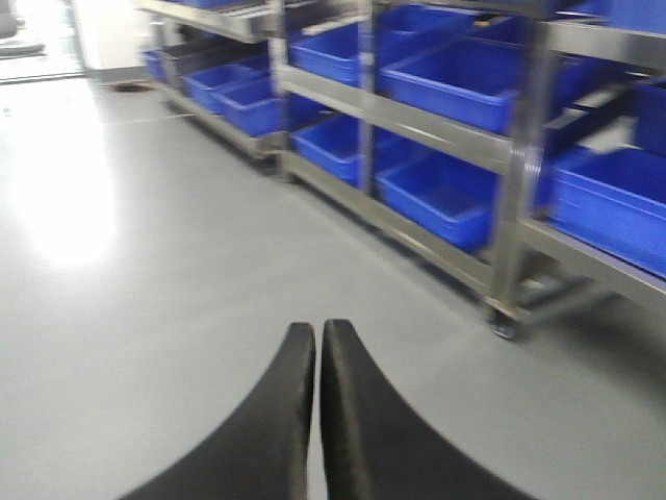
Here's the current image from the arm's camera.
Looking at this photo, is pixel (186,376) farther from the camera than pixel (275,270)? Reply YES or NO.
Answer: NO
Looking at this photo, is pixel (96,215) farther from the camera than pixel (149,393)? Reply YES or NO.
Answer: YES
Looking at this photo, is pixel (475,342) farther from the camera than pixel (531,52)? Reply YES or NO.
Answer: YES
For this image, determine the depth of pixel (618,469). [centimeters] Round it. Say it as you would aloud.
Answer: one hundred fourteen centimetres
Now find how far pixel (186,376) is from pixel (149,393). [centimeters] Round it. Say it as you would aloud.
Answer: ten centimetres
